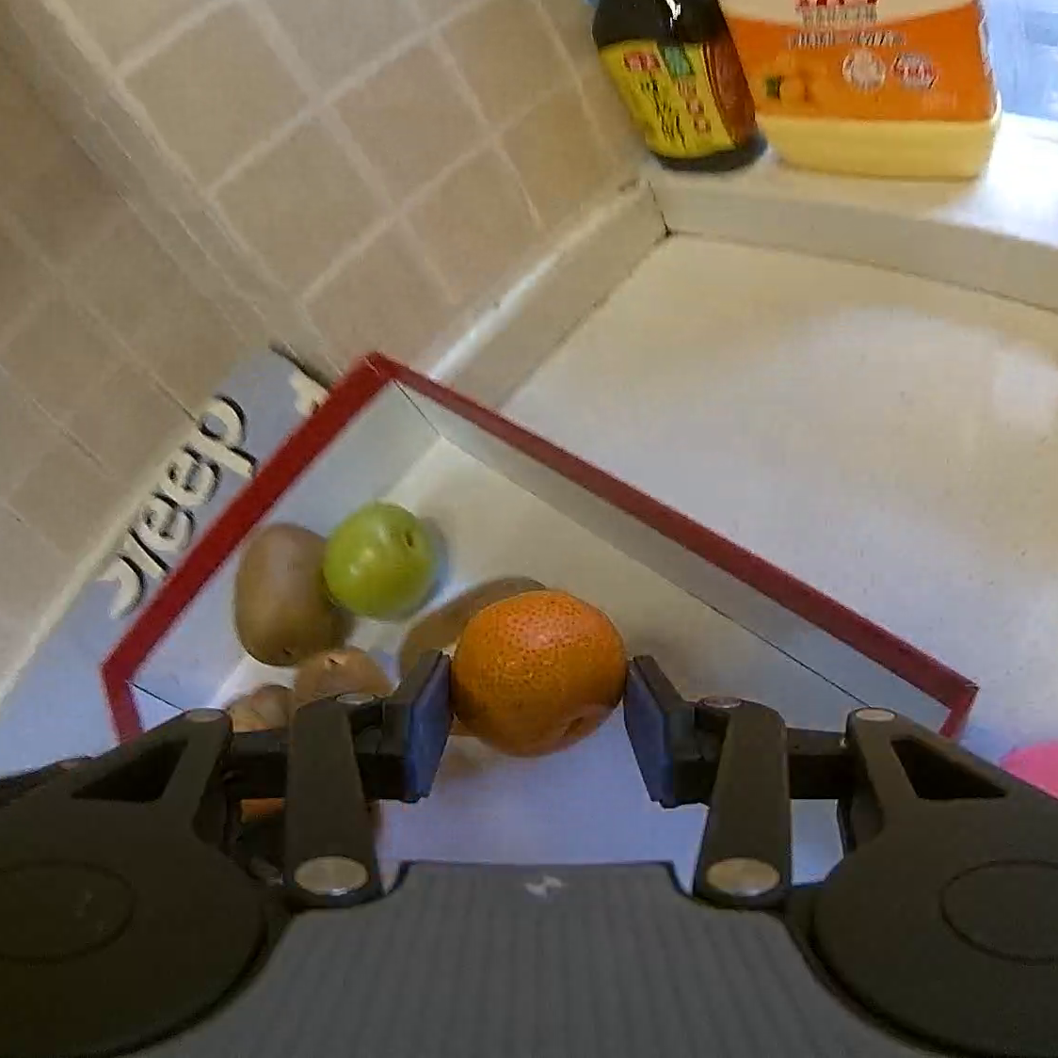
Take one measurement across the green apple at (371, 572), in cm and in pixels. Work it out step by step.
True span ≈ 5.1 cm
Opposite edges: (340, 604), (422, 522)
Span in pixels = √((422 − 340)² + (604 − 522)²) = 116 px
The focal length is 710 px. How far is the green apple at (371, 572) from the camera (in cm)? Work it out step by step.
Distance = focal length × true span / span in pixels = 710 × 5.1 / 116 = 31.2 cm
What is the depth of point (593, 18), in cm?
36.3
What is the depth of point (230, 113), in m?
0.269
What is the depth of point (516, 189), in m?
0.385
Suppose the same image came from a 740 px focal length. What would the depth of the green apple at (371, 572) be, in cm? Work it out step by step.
Distance = focal length × true span / span in pixels = 740 × 5.1 / 116 = 32.5 cm
